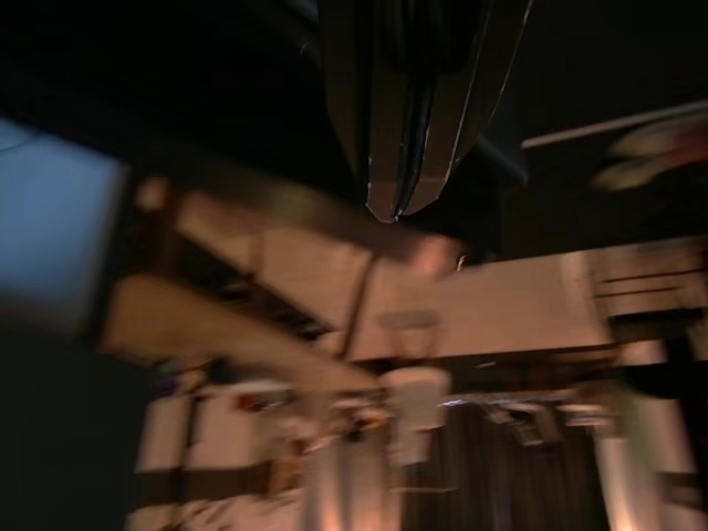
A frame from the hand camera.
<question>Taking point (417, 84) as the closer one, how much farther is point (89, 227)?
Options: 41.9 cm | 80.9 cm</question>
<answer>80.9 cm</answer>
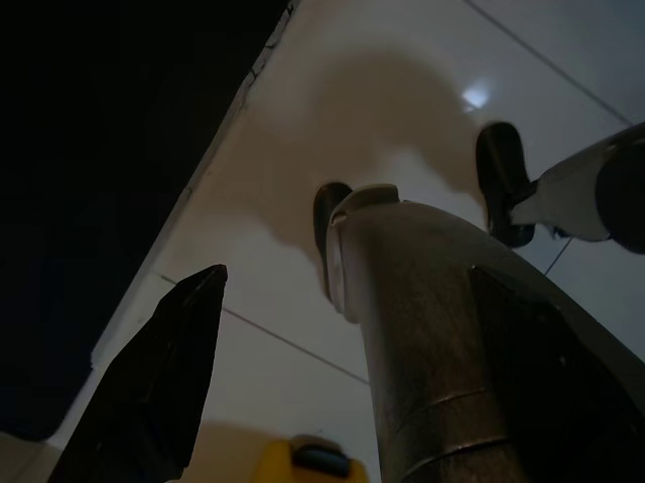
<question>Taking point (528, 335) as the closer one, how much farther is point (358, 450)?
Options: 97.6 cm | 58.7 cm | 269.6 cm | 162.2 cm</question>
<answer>58.7 cm</answer>
